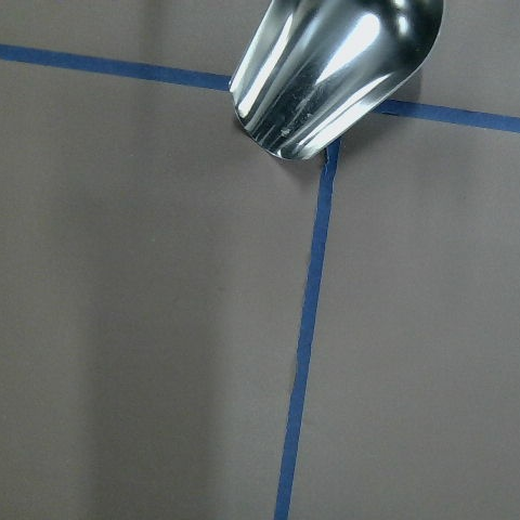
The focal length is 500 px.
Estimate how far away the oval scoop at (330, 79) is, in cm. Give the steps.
True size ≈ 11.0 cm
Endpoints: (232, 79), (406, 79)
Size in the image = 406 - 232 = 174 px
Distance from the camera = focal length · true size / size in the image = 500 · 11.0 / 174 = 31.6 cm
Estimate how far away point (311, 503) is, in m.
0.358
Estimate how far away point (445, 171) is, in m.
0.342
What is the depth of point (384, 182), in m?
0.341
